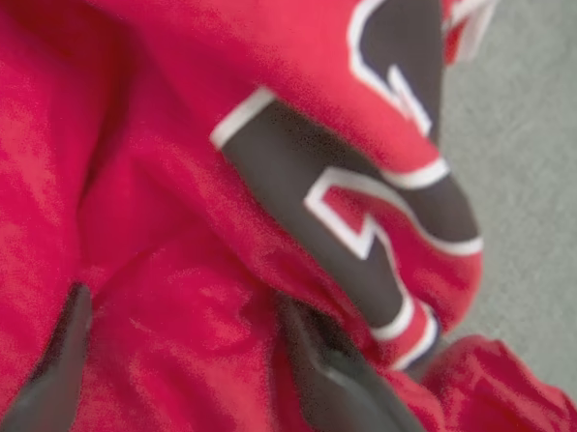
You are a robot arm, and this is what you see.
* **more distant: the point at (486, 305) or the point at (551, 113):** The point at (551, 113)
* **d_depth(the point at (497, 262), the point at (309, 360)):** 9.8 centimetres
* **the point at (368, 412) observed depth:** 7.2 centimetres
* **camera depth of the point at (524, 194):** 19.2 centimetres
